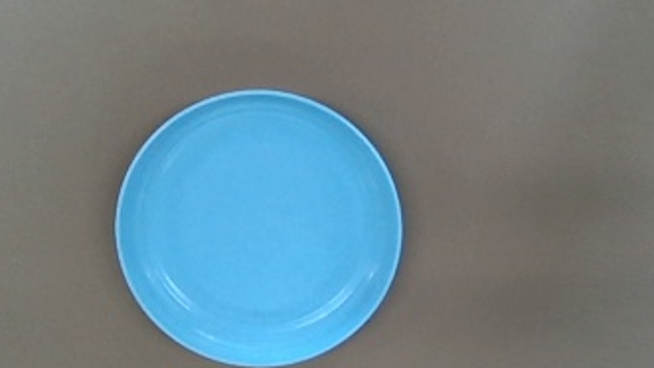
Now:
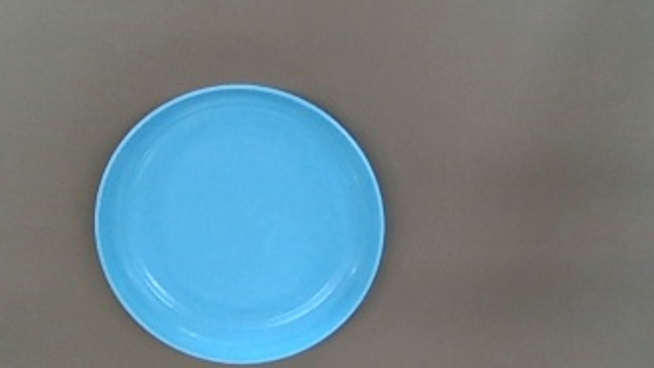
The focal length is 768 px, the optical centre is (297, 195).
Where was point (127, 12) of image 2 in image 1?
[153, 17]
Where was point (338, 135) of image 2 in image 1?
[359, 142]
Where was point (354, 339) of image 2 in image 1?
[369, 345]
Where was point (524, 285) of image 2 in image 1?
[538, 295]
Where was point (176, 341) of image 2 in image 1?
[193, 343]
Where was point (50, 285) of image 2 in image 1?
[68, 285]
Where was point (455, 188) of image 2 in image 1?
[472, 198]
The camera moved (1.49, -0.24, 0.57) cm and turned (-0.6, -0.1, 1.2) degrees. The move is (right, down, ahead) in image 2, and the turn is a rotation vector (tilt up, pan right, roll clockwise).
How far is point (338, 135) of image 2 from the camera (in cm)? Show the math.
Match in image 1: (359, 142)
Lens distortion: small
Without the rotation = (359, 142) rotated by (0.6, 0.1, -1.2) degrees = (359, 133)
Shift in x = 359 − 338 = 21 px
Pixels from centre = 359 − 297 = 62 px
Depth = (focal length × move right − pixels from centre × move ahead) ÷ shift = (768 × 1.49 − 62 × 0.57) ÷ 21 = (1144.32 − 35.34) ÷ 21 = 1108.98 ÷ 21 = 52.8 cm
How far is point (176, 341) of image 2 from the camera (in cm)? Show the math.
Match in image 1: (193, 343)
Lens distortion: small
Without the rotation = (193, 343) rotated by (0.6, 0.1, -1.2) degrees = (198, 337)
Shift in x = 198 − 176 = 22 px
Pixels from centre = 198 − 297 = -99 px
Depth = (focal length × move right − pixels from centre × move ahead) ÷ shift = (768 × 1.49 − (-99) × 0.57) ÷ 22 = (1144.32 − (-56.43)) ÷ 22 = 1200.75 ÷ 22 = 54.6 cm
